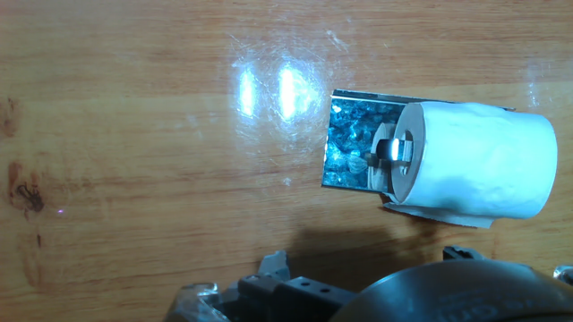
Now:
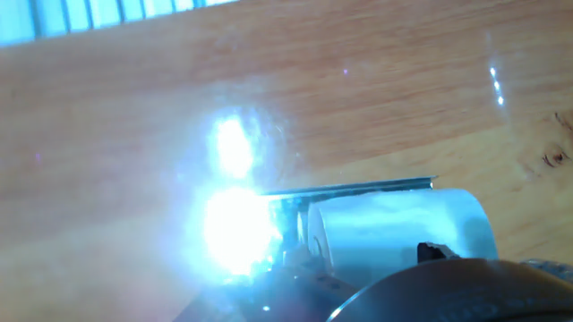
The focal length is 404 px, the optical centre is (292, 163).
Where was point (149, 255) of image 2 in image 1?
[263, 128]
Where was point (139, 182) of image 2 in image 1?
[264, 68]
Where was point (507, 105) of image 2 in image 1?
out of view
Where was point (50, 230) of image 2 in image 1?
[190, 92]
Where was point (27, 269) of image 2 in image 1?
[168, 119]
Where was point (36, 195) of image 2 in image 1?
[183, 62]
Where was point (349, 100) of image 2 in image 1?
[452, 32]
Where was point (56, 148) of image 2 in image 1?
[205, 28]
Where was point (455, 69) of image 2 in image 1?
[551, 22]
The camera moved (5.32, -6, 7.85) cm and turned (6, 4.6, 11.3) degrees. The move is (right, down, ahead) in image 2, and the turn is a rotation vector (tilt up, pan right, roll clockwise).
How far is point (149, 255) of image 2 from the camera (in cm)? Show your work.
In image 1: (263, 128)
Lens distortion: small
With the camera's turn undone = (263, 128) rotated by (-6, -4.6, -11.3) degrees = (228, 180)
Shift in x = 228 - 149 = 79 px
Pixels from centre = 228 - 292 = -64 px
Depth = (focal length * move right - pixels from centre * move ahead) / shift = (404 * 5.32 - (-64) * 7.85) / 79 = (2149.28 - (-502.4)) / 79 = 2651.68 / 79 = 33.6 cm
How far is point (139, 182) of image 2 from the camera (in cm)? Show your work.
In image 1: (264, 68)
Lens distortion: small
With the camera's turn undone = (264, 68) rotated by (-6, -4.6, -11.3) degrees = (218, 121)
Shift in x = 218 - 139 = 79 px
Pixels from centre = 218 - 292 = -74 px
Depth = (focal length * move right - pixels from centre * move ahead) / shift = (404 * 5.32 - (-74) * 7.85) / 79 = (2149.28 - (-580.9)) / 79 = 2730.18 / 79 = 34.6 cm
